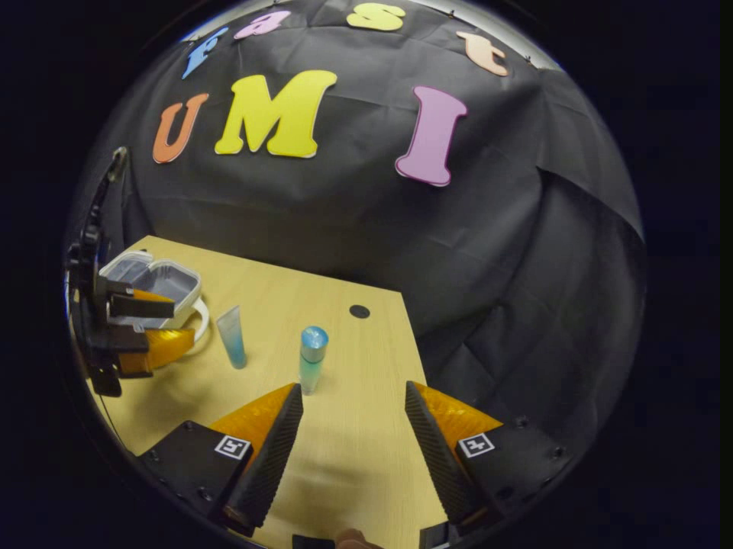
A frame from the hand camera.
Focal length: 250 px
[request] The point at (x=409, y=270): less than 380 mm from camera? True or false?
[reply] False.
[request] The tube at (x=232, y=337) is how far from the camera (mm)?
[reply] About 331 mm.
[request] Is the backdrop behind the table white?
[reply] No, the backdrop behind the table is black.
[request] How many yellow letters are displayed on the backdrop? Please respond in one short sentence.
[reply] There are two yellow letters on the backdrop.
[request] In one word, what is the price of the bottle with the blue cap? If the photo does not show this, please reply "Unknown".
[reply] Unknown
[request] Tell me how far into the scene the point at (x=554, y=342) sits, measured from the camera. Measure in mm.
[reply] About 660 mm.
